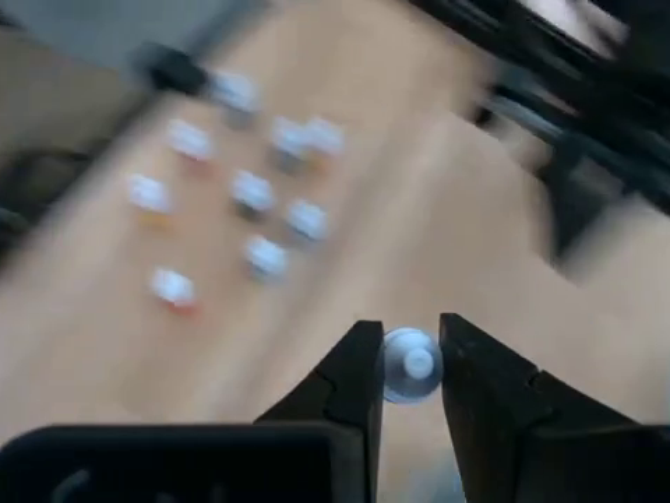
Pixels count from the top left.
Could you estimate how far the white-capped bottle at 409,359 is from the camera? Depth: 93 millimetres.
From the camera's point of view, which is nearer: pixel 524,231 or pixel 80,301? It looks like pixel 80,301 is nearer.
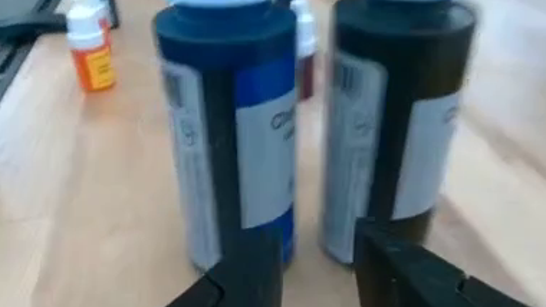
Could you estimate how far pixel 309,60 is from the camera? Depth: 234 millimetres.
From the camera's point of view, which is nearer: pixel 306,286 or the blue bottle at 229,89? It looks like the blue bottle at 229,89 is nearer.
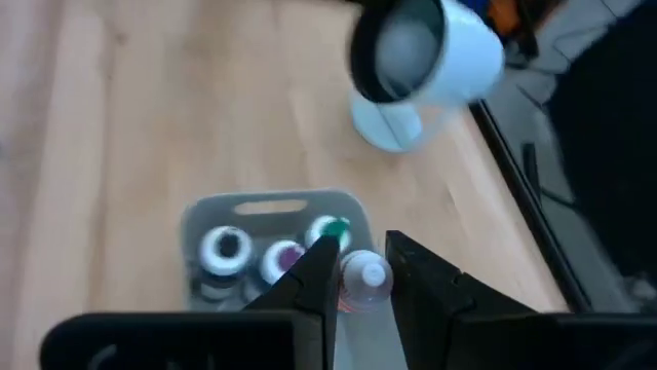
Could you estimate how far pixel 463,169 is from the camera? Depth: 464 millimetres.
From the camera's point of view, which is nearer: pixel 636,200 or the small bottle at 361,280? It looks like the small bottle at 361,280 is nearer.
